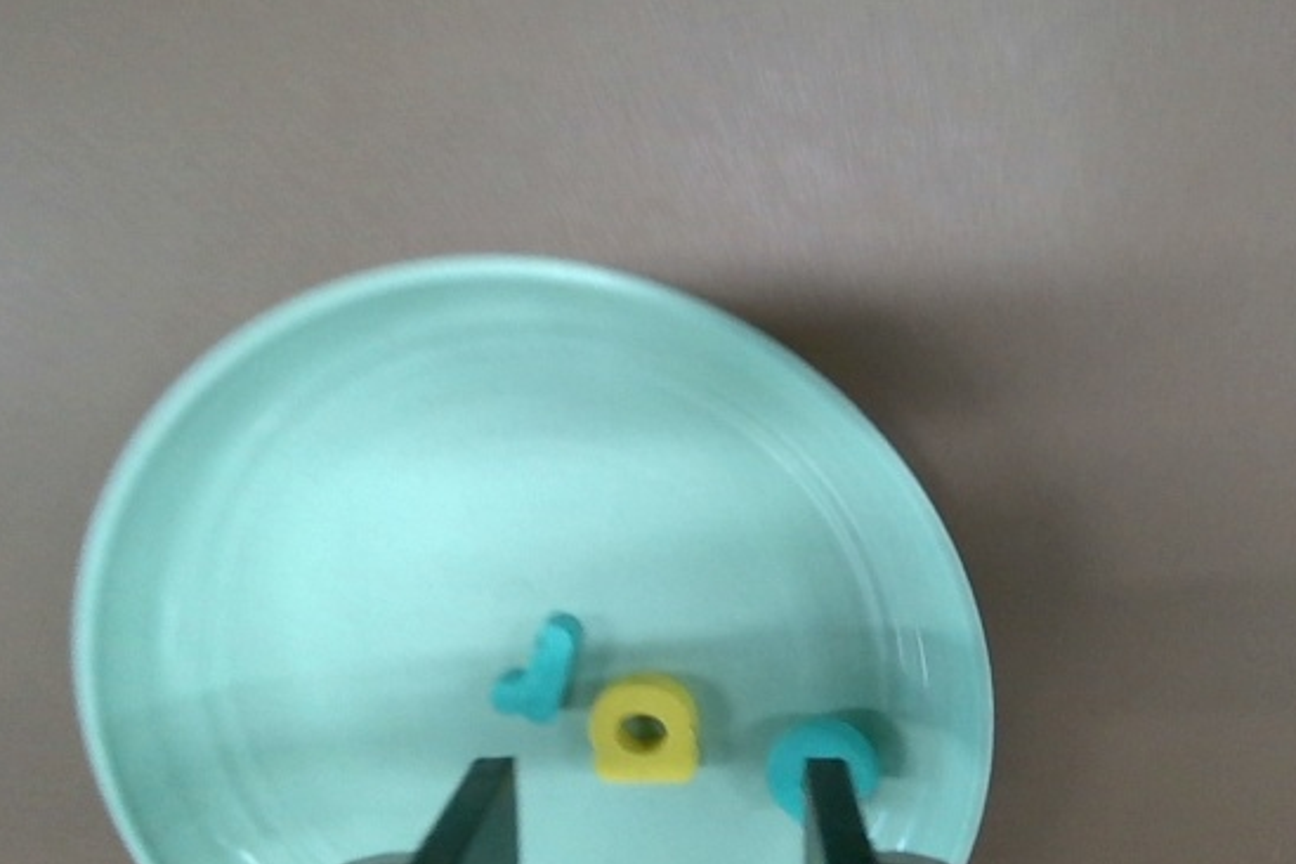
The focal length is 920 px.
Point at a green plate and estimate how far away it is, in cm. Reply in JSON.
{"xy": [310, 496], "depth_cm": 20.4}
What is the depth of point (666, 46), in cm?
18.7
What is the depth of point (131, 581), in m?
0.20
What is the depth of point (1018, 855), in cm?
22.0
